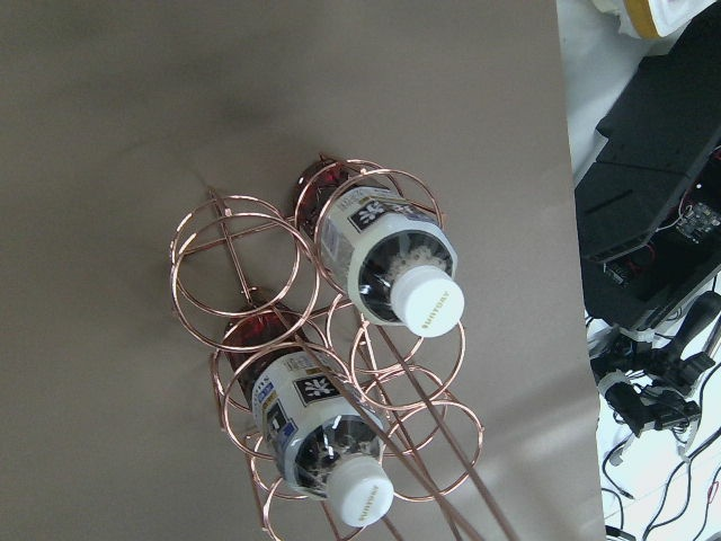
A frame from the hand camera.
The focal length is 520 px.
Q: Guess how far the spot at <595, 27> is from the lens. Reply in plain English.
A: The estimated depth of the spot at <595, 27> from the camera is 57.9 centimetres.
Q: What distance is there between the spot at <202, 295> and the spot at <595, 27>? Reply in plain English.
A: In the real scene, the spot at <202, 295> and the spot at <595, 27> are separated by 51.0 centimetres, point to point.
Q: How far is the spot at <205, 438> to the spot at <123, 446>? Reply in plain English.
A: The actual distance between the spot at <205, 438> and the spot at <123, 446> is close to 6.5 centimetres.
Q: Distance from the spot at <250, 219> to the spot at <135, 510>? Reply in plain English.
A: From the spot at <135, 510> to the spot at <250, 219> it is 27.2 centimetres.
